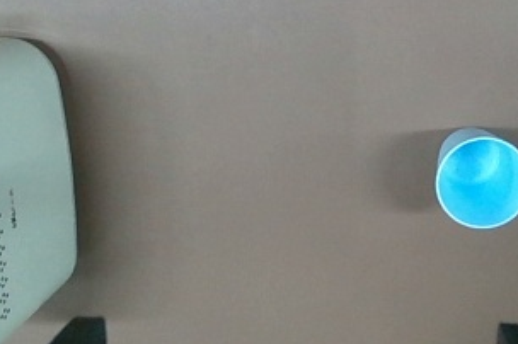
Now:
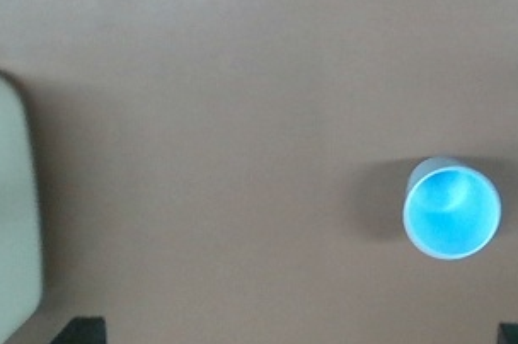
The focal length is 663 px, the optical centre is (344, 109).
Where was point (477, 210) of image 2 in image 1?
[509, 180]
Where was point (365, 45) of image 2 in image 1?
[397, 14]
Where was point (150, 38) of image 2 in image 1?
[182, 7]
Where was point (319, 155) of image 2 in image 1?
[350, 125]
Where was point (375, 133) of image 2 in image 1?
[406, 103]
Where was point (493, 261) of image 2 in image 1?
out of view
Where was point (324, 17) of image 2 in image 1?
out of view
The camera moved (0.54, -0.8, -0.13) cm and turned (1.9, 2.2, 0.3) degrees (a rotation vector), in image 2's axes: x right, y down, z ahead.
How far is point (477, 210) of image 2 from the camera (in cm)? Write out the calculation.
In image 1: (509, 180)
Lens distortion: small
With the camera's turn undone = (509, 180) rotated by (-1.9, -2.2, -0.3) degrees = (483, 201)
Disparity in y = 201 - 210 = -9 px, too small to triangulate
Depth by eye ~ 56.5 cm
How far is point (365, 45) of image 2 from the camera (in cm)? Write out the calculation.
In image 1: (397, 14)
Lens distortion: small
With the camera's turn undone = (397, 14) rotated by (-1.9, -2.2, -0.3) degrees = (371, 36)
Disparity in y = 36 - 45 = -9 px, too small to triangulate
Depth by eye ~ 59.9 cm
